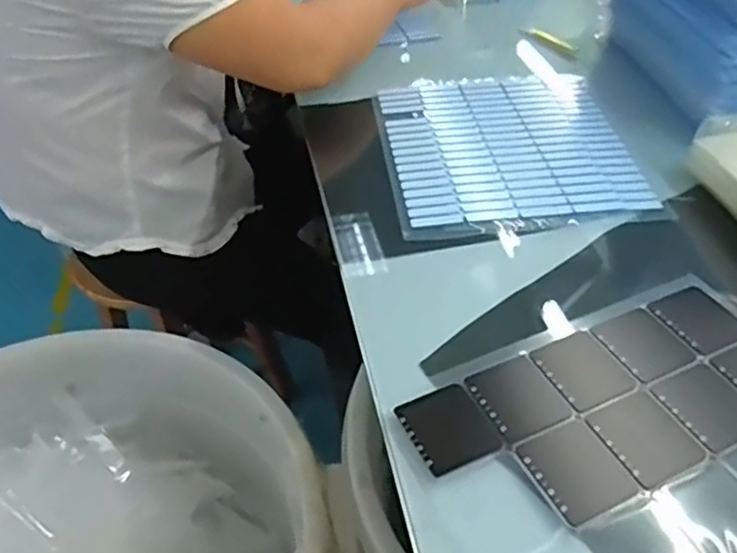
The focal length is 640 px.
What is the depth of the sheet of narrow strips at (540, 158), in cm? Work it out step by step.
Edge pixels: (373, 100), (671, 217)
Physical span ≈ 32.7 cm
Apparent span = √((671 - 373)² + (217 - 100)²) = 320 px
Depth = focal length · physical span / apparent span = 640 · 32.7 / 320 = 65.4 cm
